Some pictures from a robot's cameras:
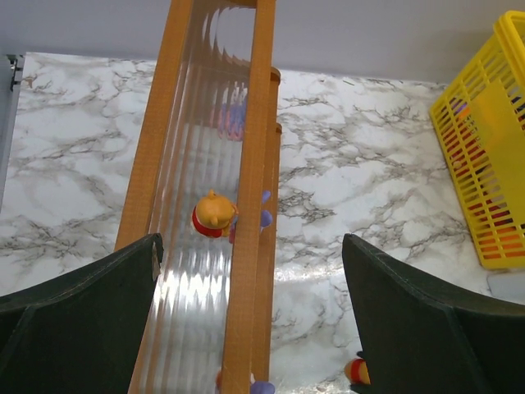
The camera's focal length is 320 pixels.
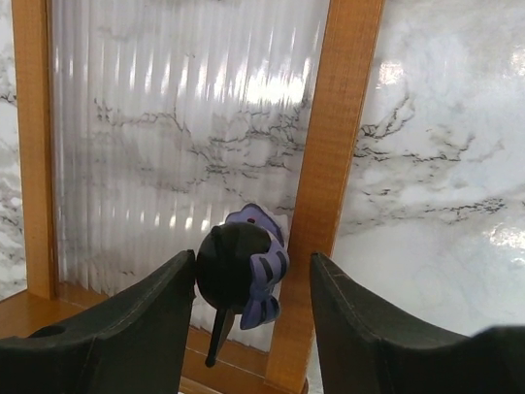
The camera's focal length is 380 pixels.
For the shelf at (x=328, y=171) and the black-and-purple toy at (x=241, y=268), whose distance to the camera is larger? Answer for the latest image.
shelf
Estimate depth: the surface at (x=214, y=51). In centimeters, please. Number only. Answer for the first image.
31.0
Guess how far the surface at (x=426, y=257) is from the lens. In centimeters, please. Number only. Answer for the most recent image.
17.6
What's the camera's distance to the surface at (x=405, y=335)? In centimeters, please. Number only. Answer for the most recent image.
7.0
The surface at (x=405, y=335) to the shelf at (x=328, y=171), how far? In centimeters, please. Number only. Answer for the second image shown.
9.8
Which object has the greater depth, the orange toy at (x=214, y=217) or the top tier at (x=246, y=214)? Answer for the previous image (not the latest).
top tier
